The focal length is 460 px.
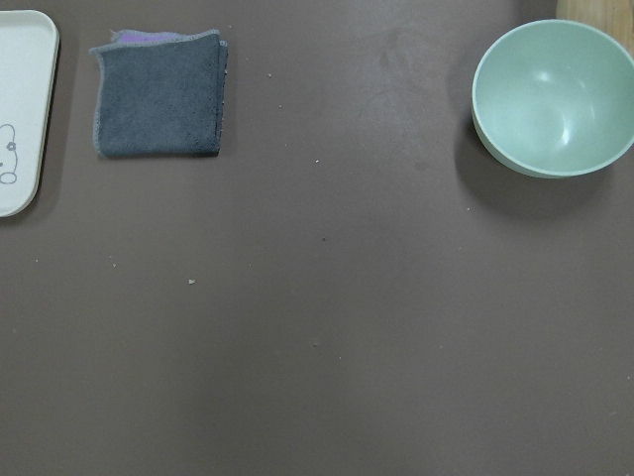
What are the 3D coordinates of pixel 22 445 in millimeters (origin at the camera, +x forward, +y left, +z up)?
(411, 267, -189)

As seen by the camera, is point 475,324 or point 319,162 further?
point 319,162

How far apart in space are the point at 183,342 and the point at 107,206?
152mm

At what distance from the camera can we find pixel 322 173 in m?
0.43

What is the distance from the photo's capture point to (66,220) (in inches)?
17.46

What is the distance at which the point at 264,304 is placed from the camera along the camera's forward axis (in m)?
0.41

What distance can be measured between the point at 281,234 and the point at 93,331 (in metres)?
0.20

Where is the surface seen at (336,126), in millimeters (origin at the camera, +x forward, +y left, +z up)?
(435, -17, 104)

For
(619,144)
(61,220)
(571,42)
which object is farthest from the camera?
(61,220)

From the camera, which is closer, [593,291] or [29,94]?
[593,291]

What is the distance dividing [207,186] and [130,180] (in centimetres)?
7.8

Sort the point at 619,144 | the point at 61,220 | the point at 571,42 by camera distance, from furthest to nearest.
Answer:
1. the point at 61,220
2. the point at 571,42
3. the point at 619,144

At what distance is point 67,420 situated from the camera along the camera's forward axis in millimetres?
411

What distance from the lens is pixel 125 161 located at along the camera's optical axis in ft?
1.47

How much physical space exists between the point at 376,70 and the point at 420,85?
0.145 ft

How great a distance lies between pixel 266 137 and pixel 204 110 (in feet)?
0.22

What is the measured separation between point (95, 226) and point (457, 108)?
36.1cm

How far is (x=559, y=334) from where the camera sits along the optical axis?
1.262 feet

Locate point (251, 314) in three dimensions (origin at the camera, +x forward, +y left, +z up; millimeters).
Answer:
(412, 60, -70)

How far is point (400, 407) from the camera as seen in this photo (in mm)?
387

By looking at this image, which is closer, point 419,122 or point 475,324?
point 475,324

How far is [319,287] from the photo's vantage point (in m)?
0.41

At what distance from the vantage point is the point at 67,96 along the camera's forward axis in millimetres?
468
